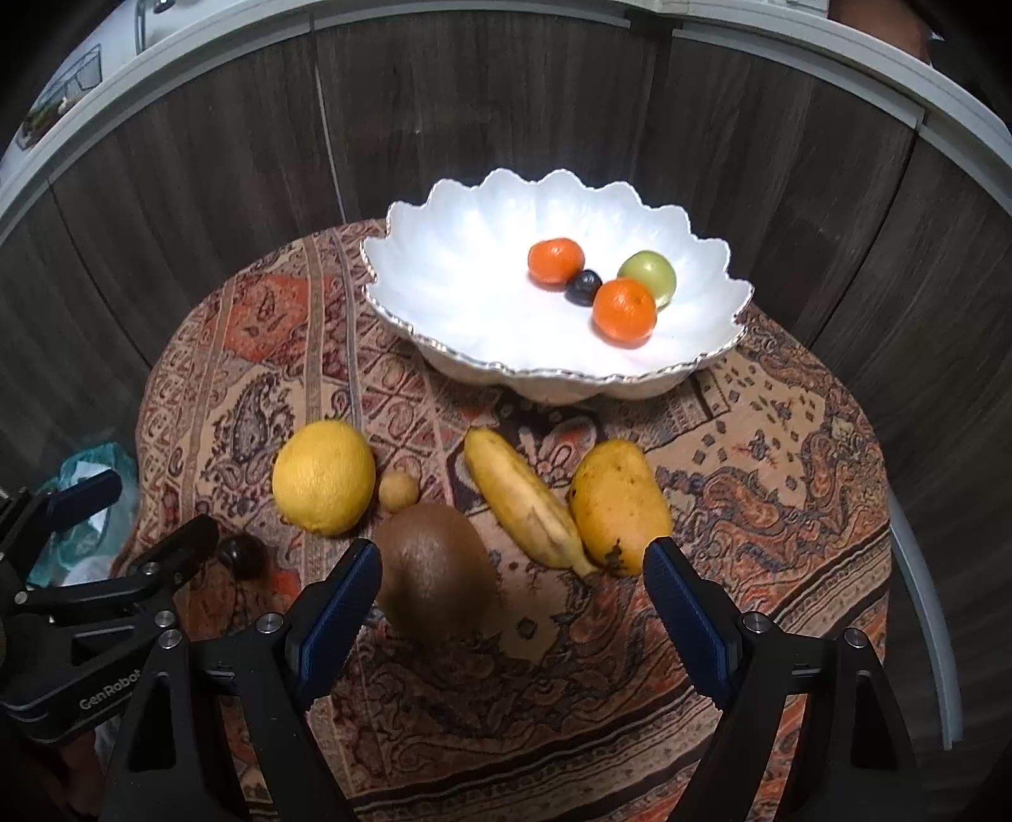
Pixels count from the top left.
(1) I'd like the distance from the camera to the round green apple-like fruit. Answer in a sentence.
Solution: Along the camera's viewing axis, the round green apple-like fruit is 268 millimetres out.
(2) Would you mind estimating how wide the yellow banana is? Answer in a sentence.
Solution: The estimated width of the yellow banana is 30 millimetres.
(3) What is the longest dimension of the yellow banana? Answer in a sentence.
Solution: Based on the photo, the length of the yellow banana is estimated at 98 millimetres.
